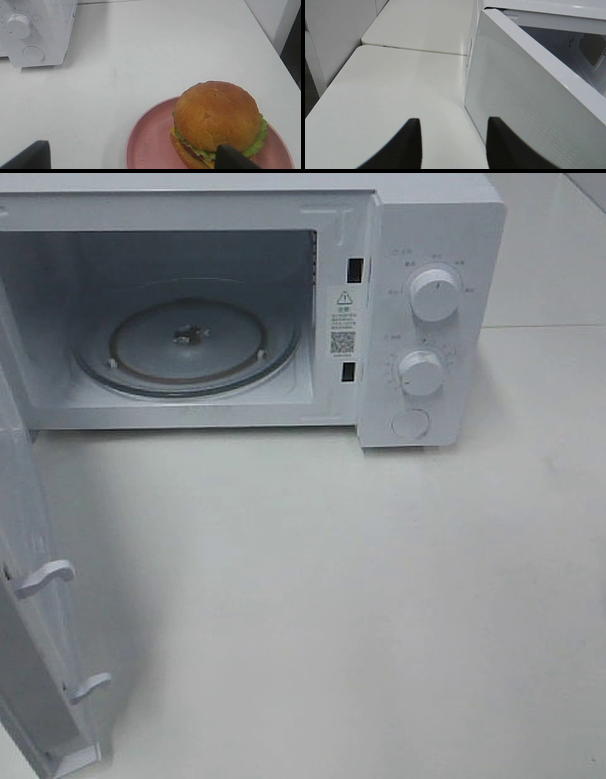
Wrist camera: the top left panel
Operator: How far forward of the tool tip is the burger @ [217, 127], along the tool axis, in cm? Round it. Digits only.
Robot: 18
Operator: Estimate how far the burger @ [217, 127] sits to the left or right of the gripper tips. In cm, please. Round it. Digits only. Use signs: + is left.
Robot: -10
